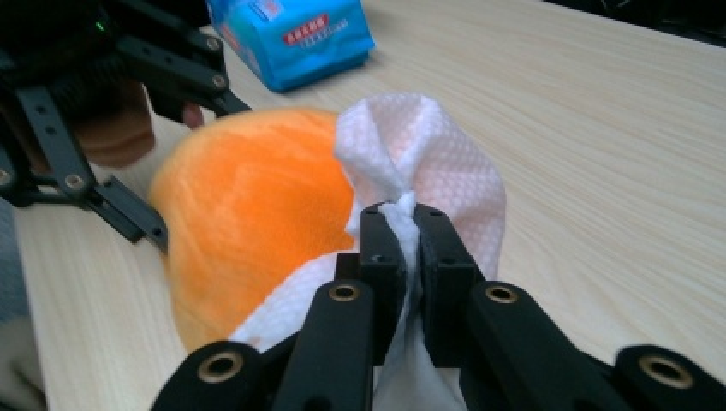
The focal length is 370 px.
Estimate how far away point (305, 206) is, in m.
0.12
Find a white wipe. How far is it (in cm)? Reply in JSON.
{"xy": [411, 160], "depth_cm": 12.5}
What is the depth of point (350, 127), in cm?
12.1
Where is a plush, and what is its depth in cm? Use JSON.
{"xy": [250, 194], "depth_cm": 11.6}
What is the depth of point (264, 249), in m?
0.11
